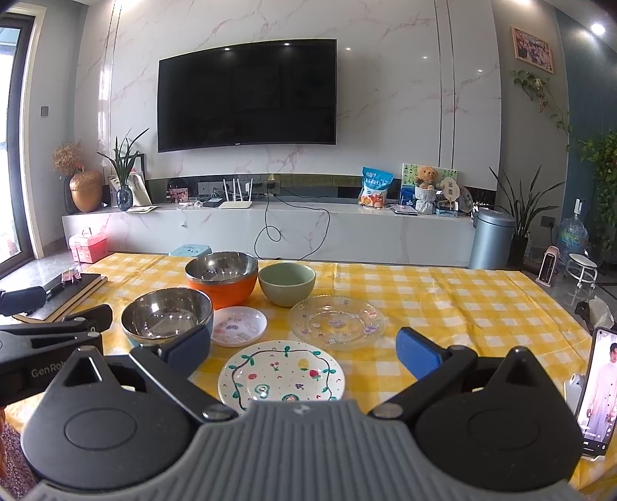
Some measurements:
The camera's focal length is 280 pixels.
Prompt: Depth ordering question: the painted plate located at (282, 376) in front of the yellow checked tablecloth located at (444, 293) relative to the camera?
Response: Yes

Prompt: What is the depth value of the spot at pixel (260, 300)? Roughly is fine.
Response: Roughly 0.50 m

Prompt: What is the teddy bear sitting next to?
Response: The teddy bear is next to a blue and white snack bag on the ledge.

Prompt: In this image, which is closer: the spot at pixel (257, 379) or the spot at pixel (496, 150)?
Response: The spot at pixel (257, 379)

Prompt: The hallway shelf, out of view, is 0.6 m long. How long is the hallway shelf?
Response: 0.6 m

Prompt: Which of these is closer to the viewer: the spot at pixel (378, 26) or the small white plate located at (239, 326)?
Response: The small white plate located at (239, 326)

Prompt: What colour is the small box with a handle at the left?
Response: The small box with a handle is pink.

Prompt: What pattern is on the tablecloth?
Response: The tablecloth has a checked pattern.

